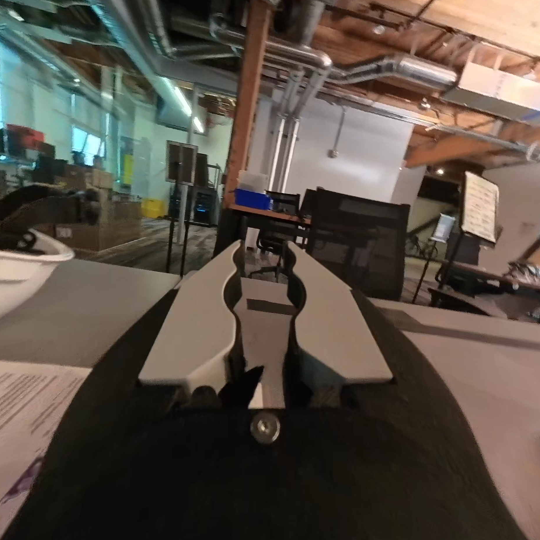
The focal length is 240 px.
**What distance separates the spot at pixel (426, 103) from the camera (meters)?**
3.206 meters

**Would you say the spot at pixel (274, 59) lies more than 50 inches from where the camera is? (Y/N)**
Y

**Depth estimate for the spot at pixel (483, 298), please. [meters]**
3.313 meters

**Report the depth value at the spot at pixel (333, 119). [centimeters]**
423.7 centimeters

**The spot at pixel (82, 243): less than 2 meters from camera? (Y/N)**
N

